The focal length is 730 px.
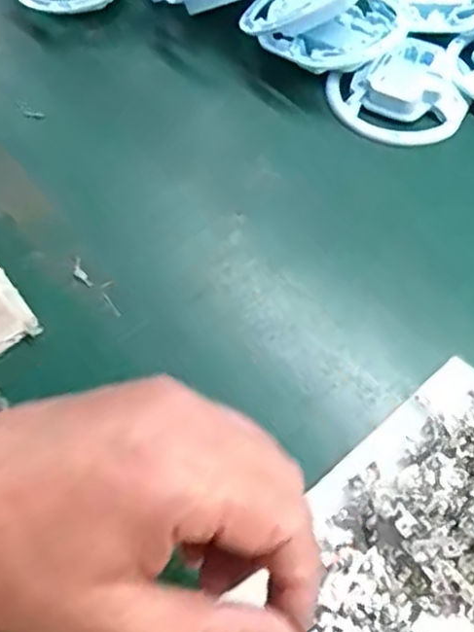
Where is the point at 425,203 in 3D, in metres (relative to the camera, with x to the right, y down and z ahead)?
(0.123, -0.073, 0.457)

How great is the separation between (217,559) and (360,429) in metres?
0.117

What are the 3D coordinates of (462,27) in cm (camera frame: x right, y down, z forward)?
(16.5, -21.1, 50.4)

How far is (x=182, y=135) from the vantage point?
0.490 m

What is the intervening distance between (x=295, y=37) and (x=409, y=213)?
0.155 meters

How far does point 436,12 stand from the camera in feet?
1.693

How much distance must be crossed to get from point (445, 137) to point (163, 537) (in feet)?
1.144

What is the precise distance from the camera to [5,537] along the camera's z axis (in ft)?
0.715

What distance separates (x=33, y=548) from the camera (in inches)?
8.51

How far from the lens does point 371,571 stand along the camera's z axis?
316 millimetres

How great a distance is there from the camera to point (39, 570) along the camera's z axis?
0.709 ft

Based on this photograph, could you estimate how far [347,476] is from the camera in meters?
0.341

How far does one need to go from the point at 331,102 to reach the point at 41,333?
243mm

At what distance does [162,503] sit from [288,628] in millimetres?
62

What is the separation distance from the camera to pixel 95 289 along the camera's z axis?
0.424m

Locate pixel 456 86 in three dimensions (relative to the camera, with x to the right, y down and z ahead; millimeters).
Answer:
(150, -157, 474)

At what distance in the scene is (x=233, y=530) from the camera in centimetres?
22.4
